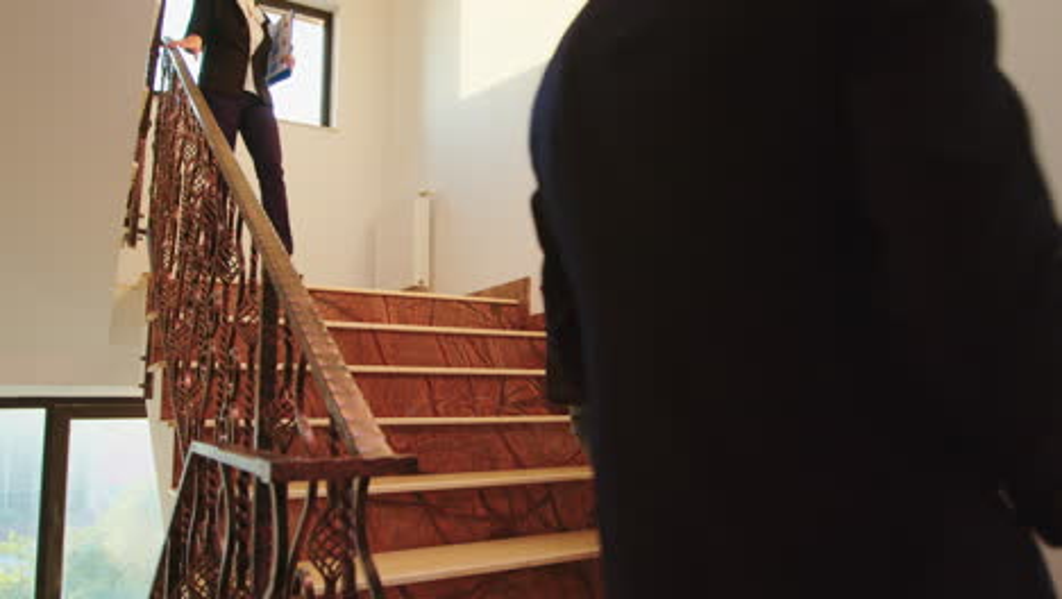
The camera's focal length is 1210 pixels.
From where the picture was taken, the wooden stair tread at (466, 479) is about 4.1 meters away.
